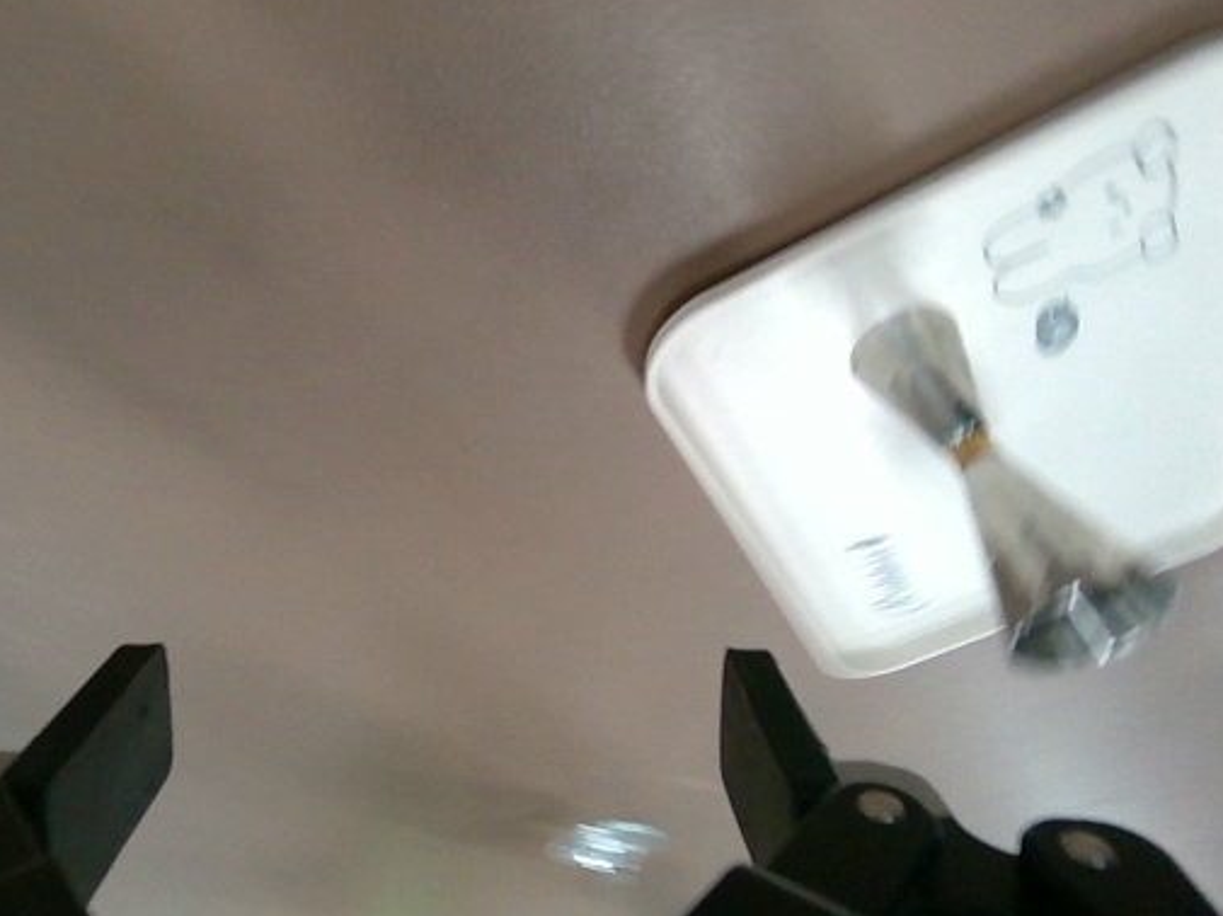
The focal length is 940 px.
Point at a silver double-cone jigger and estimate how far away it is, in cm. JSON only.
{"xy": [1081, 599], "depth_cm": 26.3}
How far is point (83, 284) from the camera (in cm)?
27.6
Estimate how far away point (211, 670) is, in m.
0.43
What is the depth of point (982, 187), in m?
0.30
